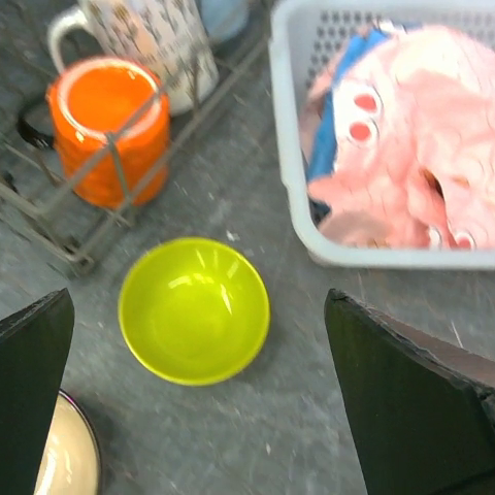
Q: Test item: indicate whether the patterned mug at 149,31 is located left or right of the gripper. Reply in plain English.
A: To reach the patterned mug at 149,31, the hand has to go left.
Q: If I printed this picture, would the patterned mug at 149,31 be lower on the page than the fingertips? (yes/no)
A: No.
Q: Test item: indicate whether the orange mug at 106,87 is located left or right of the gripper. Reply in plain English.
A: To reach the orange mug at 106,87, the hand has to go left.
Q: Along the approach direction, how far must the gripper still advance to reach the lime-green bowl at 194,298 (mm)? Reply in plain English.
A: Counting only the direction the gripper points, the lime-green bowl at 194,298 is ahead of the jaw tips by 127 millimetres.
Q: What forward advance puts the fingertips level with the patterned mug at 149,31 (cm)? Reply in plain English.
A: Along where the gripper points, the separation between its tips and the patterned mug at 149,31 is 26.1 centimetres.
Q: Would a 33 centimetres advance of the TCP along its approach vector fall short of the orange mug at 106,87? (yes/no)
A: No
